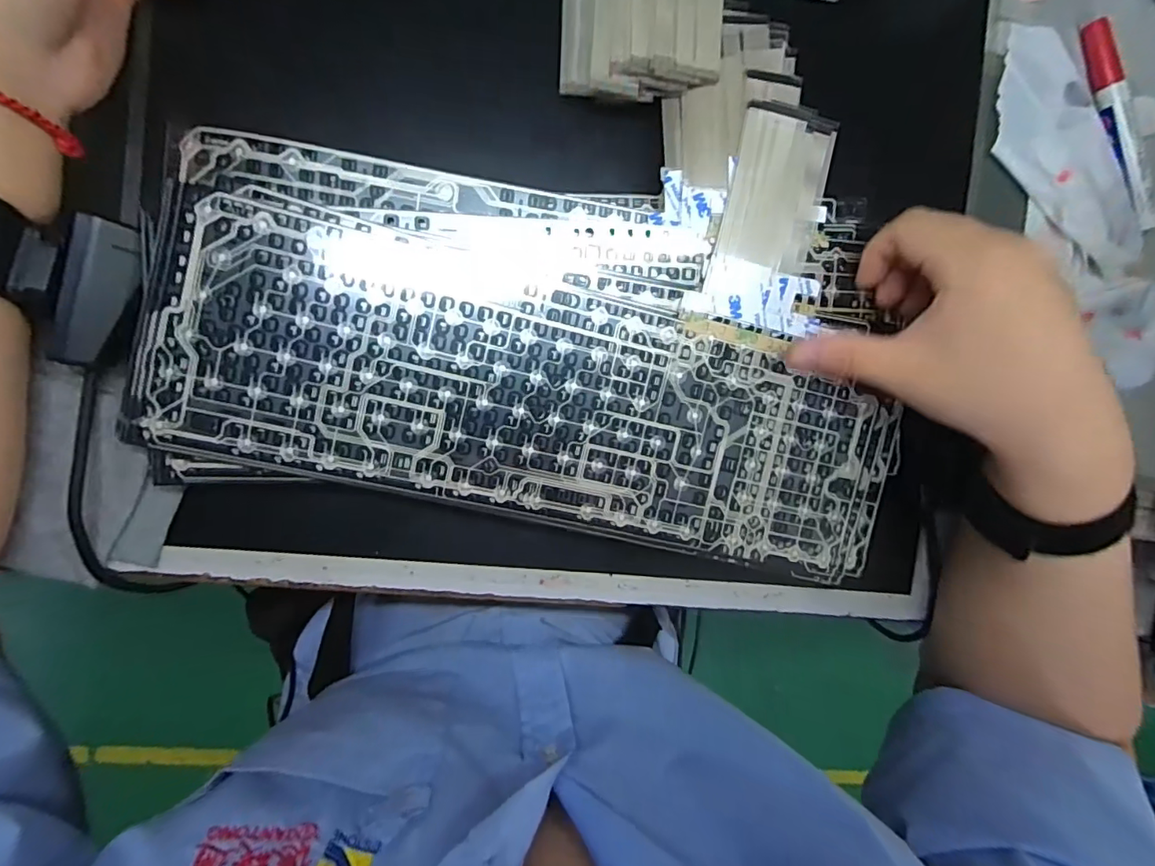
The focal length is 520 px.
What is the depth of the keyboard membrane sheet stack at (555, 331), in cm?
27.1
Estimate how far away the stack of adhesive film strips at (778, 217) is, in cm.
27.6
